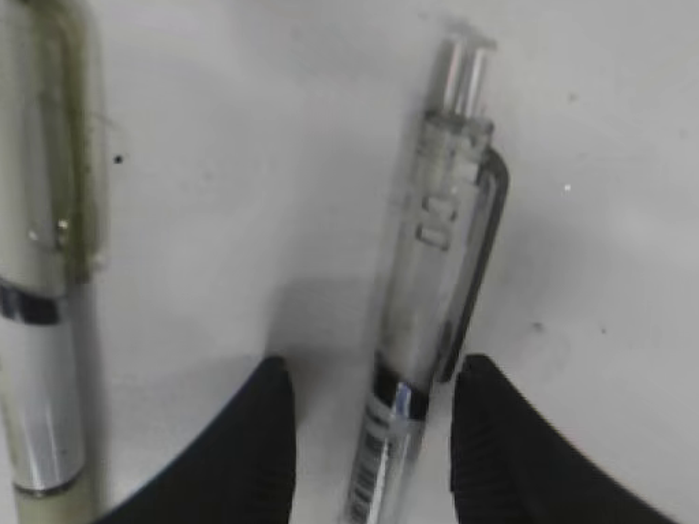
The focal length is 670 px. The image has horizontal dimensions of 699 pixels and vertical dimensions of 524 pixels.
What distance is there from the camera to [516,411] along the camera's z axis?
9.6 cm

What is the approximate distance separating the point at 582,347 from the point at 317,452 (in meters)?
0.053

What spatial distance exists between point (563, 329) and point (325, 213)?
0.160ft

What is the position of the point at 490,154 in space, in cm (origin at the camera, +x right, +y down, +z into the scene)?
(2.1, -1.6, 10.0)

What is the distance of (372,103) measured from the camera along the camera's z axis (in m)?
0.099

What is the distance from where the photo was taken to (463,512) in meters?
0.112

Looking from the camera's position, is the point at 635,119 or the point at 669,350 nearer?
the point at 635,119

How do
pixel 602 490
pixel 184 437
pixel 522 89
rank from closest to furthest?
pixel 602 490
pixel 522 89
pixel 184 437

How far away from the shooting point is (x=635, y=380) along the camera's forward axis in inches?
5.00

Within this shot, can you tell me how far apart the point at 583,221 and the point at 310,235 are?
46 millimetres

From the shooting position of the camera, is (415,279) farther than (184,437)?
No

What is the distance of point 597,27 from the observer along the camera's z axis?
0.097 metres

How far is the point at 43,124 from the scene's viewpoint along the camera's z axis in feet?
0.298

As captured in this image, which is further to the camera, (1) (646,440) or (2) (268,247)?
(1) (646,440)

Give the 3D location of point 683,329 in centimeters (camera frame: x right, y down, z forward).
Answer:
(6.2, 1.2, 12.2)

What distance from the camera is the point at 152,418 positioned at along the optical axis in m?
0.122

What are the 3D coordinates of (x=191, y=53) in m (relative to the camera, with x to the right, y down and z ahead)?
(-0.022, -0.029, 0.095)

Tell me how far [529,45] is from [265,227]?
49 mm

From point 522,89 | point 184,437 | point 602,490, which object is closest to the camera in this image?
point 602,490

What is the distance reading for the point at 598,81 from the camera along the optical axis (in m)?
0.100

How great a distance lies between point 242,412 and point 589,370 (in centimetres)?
6.6

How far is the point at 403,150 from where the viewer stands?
10.3 cm

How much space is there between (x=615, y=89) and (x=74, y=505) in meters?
0.112
